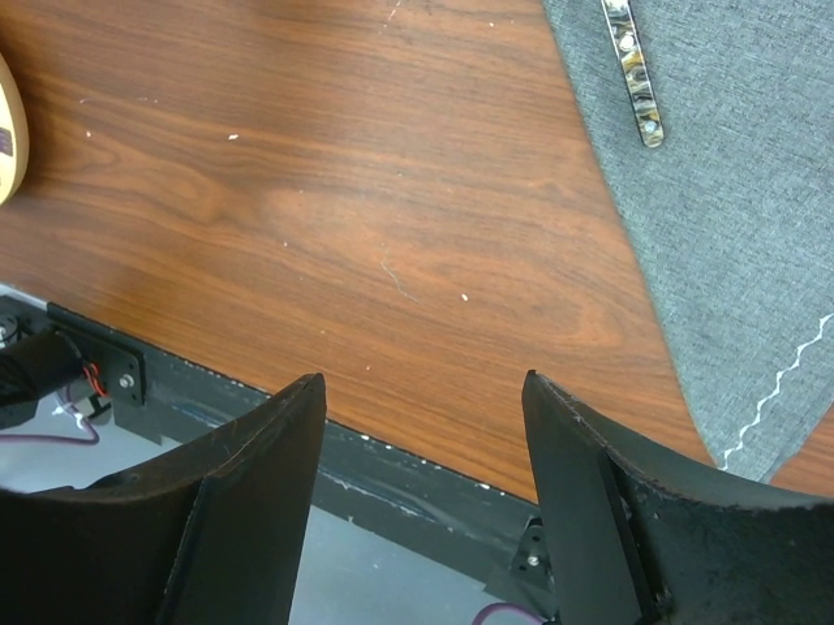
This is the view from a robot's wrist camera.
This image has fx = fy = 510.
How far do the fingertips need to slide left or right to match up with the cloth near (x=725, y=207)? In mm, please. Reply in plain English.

The horizontal offset in the image from the tool tip to the cloth is 174 mm to the right.

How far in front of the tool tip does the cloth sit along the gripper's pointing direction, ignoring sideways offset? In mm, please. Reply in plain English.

The forward distance from the fingertips along the approach axis to the cloth is 157 mm.

